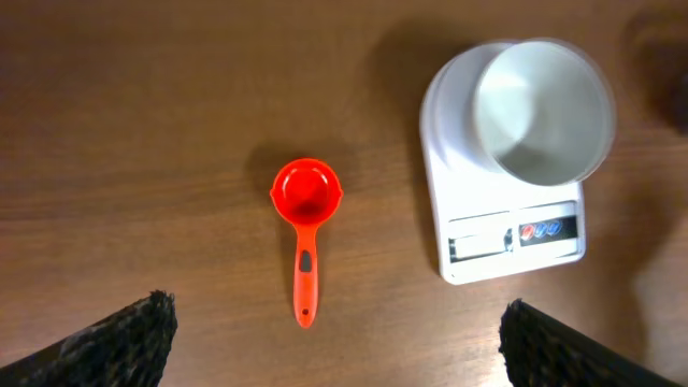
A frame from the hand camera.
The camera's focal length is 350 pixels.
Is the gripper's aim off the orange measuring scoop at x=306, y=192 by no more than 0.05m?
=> nope
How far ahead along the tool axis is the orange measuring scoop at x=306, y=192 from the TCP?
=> 21.9cm
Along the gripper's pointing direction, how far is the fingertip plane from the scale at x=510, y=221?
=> 22.0cm
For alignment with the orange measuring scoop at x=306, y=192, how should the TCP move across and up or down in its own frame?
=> 3.4cm to the left / 6.9cm down
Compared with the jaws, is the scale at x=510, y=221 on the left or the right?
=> right
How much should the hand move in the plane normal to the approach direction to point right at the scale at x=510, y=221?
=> 16.1cm to the right / 10.0cm down
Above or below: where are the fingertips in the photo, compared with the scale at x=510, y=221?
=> below
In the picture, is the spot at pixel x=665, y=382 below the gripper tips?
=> yep
